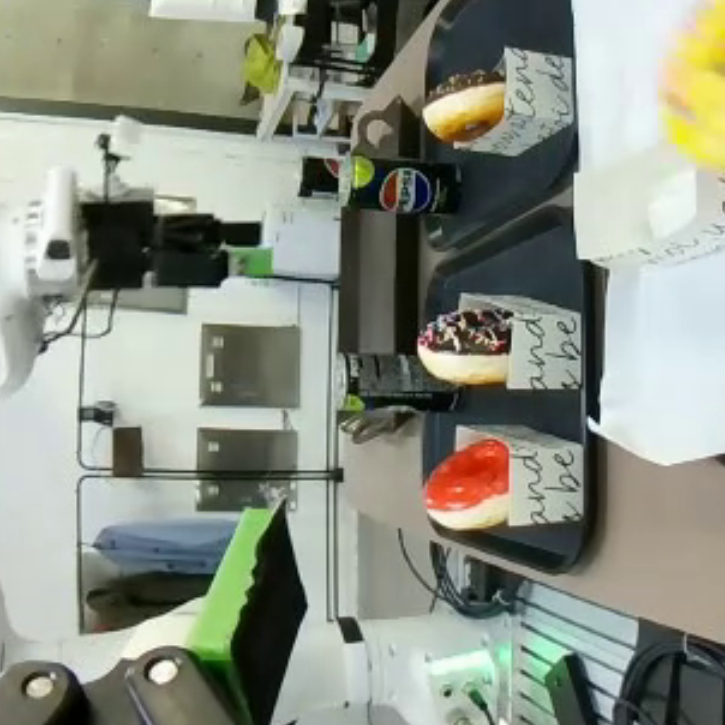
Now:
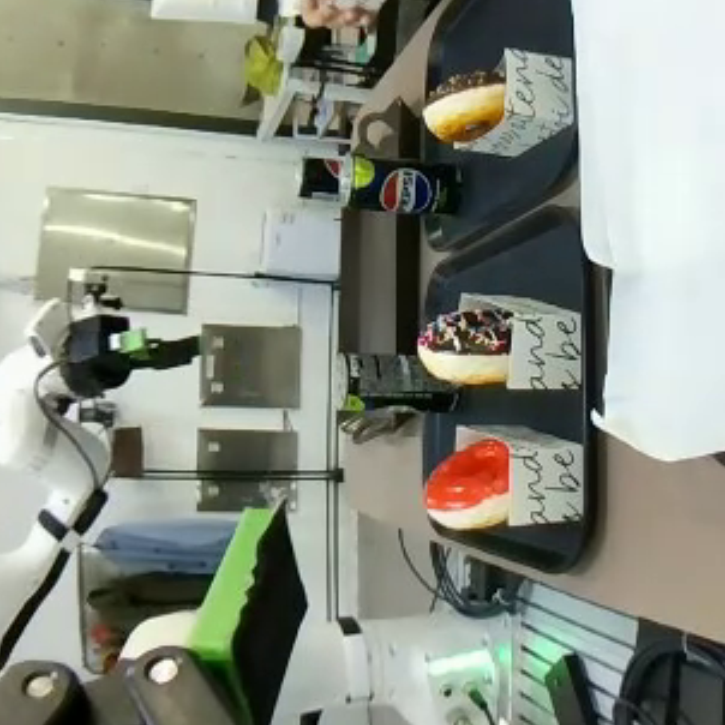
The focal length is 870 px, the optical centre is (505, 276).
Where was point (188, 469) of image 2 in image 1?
[188, 468]
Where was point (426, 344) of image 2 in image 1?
[425, 344]
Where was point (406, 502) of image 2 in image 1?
[406, 502]
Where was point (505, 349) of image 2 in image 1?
[505, 349]
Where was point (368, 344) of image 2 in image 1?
[367, 344]
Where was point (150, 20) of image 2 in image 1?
[148, 18]
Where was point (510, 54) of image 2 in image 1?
[509, 53]
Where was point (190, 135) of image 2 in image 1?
[189, 134]
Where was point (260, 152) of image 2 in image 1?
[259, 151]
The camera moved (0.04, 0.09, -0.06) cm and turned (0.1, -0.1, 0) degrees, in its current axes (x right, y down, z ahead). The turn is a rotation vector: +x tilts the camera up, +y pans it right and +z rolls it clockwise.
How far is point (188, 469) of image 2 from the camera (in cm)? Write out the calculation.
Same point in image 1: (188, 468)
Lens distortion: too large to triangulate
Depth by eye ≈ 416.1 cm
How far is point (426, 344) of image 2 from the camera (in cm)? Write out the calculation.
Same point in image 1: (425, 344)
Lens distortion: small
Without the rotation = (425, 344) rotated by (-0.1, 0.1, 0) degrees = (427, 346)
Disparity in y = 346 − 344 = 2 px, too small to triangulate
Depth by eye ≈ 62.3 cm
